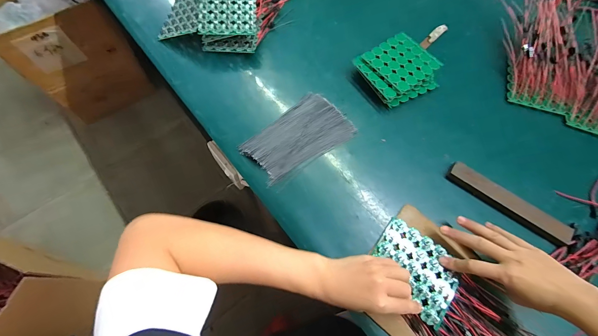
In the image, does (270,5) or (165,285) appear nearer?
(165,285)

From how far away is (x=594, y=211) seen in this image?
47.6cm

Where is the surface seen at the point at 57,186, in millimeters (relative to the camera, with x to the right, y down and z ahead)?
(-1137, 90, 1341)

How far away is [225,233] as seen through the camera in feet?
1.11

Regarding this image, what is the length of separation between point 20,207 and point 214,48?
4.555ft

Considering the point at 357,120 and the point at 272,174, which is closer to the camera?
the point at 272,174

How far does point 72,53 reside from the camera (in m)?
1.06

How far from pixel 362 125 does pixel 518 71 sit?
1.130 feet

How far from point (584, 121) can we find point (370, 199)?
1.521ft

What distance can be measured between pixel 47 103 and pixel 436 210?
6.047 ft

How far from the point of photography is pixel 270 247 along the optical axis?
354 millimetres

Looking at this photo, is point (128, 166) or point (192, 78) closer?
point (192, 78)

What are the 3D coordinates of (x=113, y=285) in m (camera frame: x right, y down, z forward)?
(-0.164, 0.104, 0.251)

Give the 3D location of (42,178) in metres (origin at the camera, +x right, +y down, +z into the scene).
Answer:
(-1.207, 0.050, 1.339)

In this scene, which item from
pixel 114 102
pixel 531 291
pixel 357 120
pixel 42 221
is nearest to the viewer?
pixel 531 291

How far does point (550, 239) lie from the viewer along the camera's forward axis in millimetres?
450

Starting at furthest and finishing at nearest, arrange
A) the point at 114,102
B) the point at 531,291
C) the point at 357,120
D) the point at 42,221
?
the point at 114,102 > the point at 42,221 > the point at 357,120 > the point at 531,291

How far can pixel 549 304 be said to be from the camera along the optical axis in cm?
33.9

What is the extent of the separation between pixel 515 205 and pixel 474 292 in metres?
0.16

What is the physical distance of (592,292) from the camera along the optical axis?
0.33 meters

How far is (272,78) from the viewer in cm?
56.6

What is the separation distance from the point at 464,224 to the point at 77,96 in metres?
1.51

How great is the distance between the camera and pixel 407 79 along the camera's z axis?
526 mm
